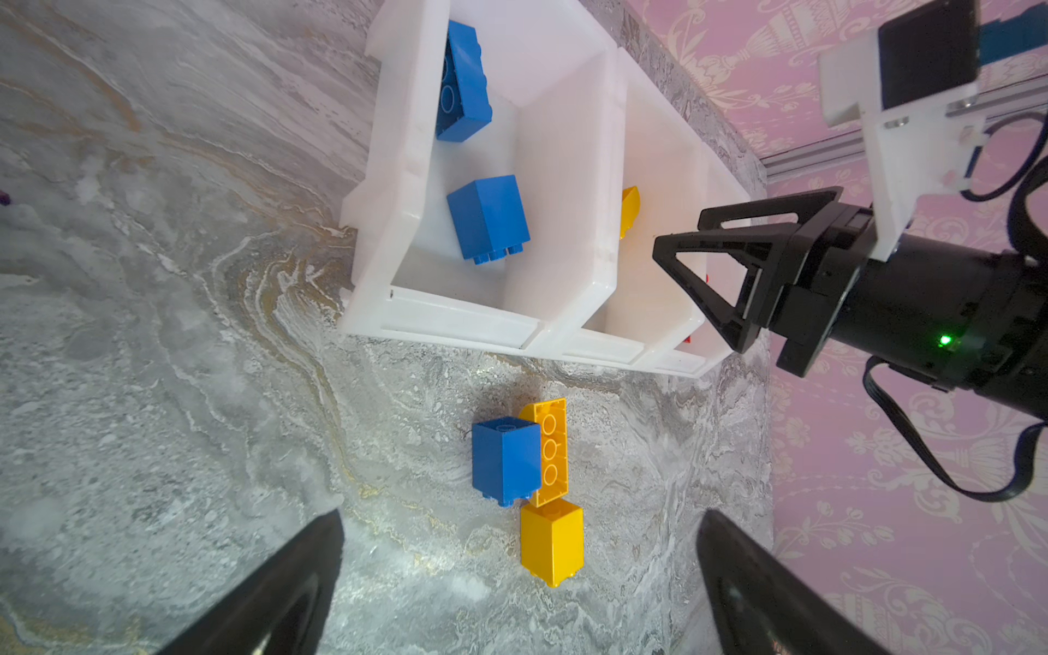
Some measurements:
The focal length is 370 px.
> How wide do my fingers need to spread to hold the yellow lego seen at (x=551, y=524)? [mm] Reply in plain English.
My estimate is 43 mm.
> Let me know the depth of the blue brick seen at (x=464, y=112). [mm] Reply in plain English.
It's 202 mm away.
